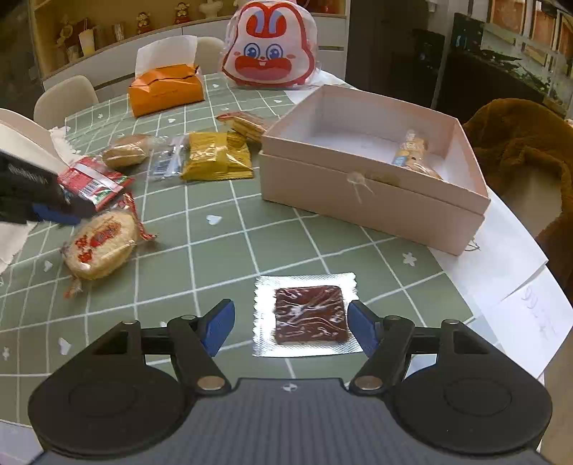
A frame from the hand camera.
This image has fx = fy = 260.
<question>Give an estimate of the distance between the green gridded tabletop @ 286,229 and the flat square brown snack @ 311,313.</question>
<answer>About 8.3 centimeters.</answer>
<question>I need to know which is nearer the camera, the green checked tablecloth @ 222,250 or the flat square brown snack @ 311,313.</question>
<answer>The flat square brown snack.</answer>
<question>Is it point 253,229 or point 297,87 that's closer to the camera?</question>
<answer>Point 253,229.</answer>
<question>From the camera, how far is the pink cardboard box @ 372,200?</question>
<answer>About 21.3 centimeters.</answer>
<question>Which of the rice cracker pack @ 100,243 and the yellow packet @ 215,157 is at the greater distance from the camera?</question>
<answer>The yellow packet.</answer>
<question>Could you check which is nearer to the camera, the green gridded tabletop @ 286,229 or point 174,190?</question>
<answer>The green gridded tabletop @ 286,229.</answer>
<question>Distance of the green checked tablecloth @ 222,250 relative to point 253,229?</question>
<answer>About 3.4 centimeters.</answer>
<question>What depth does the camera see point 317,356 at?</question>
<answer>About 16.1 centimeters.</answer>
